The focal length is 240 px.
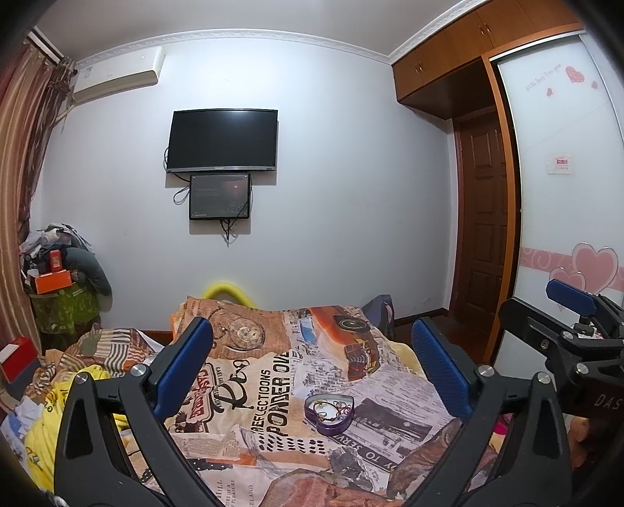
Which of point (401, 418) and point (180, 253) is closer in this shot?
point (401, 418)

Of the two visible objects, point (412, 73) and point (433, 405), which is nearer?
point (433, 405)

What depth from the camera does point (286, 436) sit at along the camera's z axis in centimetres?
33.3

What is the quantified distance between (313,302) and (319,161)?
1030 mm

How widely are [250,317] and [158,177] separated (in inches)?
45.92

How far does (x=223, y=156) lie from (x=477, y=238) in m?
2.145

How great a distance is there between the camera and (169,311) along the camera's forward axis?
4.712 feet

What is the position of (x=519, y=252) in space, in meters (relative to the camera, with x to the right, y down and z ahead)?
(1.111, 0.007, 0.932)

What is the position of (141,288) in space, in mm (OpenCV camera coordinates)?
(-1197, 258, 1352)

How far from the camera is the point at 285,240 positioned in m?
1.629

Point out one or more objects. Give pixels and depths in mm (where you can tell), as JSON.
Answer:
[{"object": "white wardrobe", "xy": [561, 195]}, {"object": "wooden door", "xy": [483, 250], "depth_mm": 1716}, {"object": "newspaper-print blanket", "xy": [273, 374], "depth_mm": 519}, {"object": "purple heart-shaped box", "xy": [329, 413], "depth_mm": 388}]

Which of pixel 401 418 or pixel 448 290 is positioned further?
pixel 448 290

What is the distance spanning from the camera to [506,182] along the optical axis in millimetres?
1417

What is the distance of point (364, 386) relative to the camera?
0.492m

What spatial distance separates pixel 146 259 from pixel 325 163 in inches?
56.46

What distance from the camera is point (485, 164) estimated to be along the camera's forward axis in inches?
62.91

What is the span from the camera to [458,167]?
1925 mm

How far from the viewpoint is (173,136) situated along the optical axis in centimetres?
124.0
